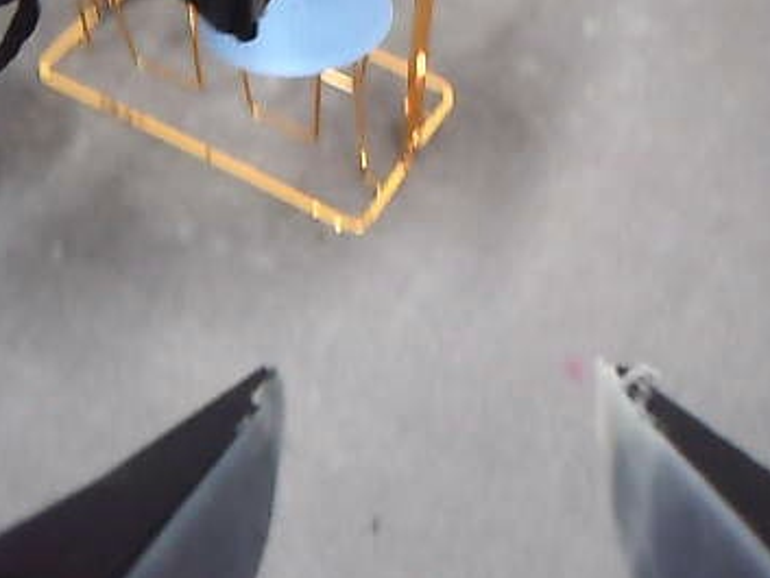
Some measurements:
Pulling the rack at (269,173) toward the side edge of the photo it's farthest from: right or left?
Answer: Right.
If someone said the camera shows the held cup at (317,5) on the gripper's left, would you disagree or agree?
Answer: Agree.
